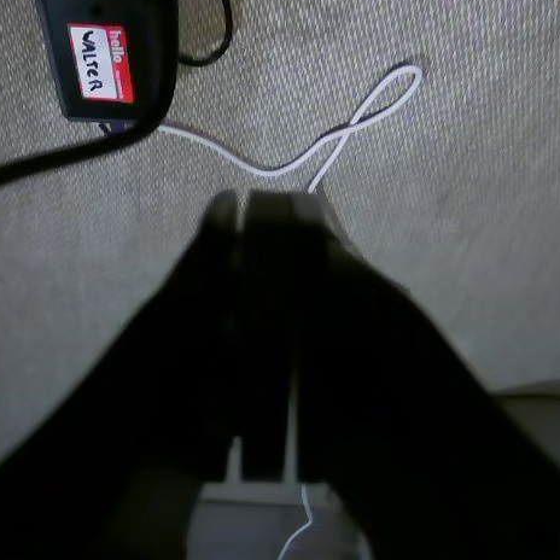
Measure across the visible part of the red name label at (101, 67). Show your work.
Actual size: about 6.9 cm
Edge pixels: (96, 25), (106, 101)
Size in pixels = sqrt((106 - 96)^2 + (101 - 25)^2) = 77 px
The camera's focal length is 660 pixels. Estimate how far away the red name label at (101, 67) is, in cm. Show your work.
Distance from the camera = focal length * actual size / size in pixels = 660 * 6.9 / 77 = 59.1 cm
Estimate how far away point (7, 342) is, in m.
1.08
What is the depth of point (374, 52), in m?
0.69
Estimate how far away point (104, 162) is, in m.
0.80
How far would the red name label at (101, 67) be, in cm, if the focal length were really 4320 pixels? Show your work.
Distance from the camera = focal length * actual size / size in pixels = 4320 * 6.9 / 77 = 387.1 cm
